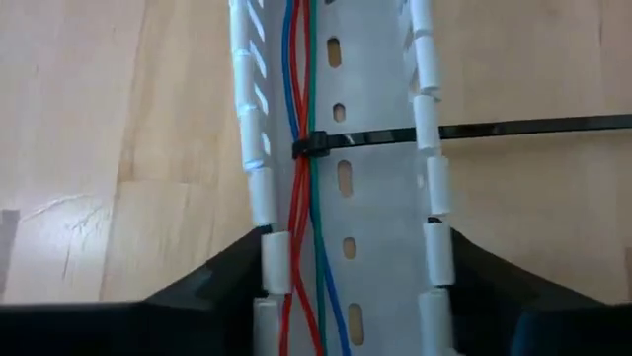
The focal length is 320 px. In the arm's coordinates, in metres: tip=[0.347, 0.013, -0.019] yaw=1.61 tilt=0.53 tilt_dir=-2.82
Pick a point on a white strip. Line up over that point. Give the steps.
White strip: pixel (275, 241)
Going straight down, the gripper lands at: (348, 236)
Offset right in the picture ≈ -0.018 m
Offset up in the picture ≈ -0.001 m
Picture right, in the arm's axes = (cos(yaw), sin(yaw)) = (cos(1.61), sin(1.61)) = (-0.039, 0.999)
Picture up, in the arm's axes = (-sin(yaw), cos(yaw)) = (-0.999, -0.039)
Move = offset right × picture right + offset up × picture up = -0.018 × (-0.039, 0.999) + (-0.001) × (-0.999, -0.039) = (0.002, -0.018) m
Target = tip + move = (0.347, 0.013) + (0.002, -0.018) = (0.349, -0.005) m
Distance to move = √(0.002² + (-0.018)²) = 0.018 m
Already lined up (within 0.02 m)? 0.018 < 0.02, so yes
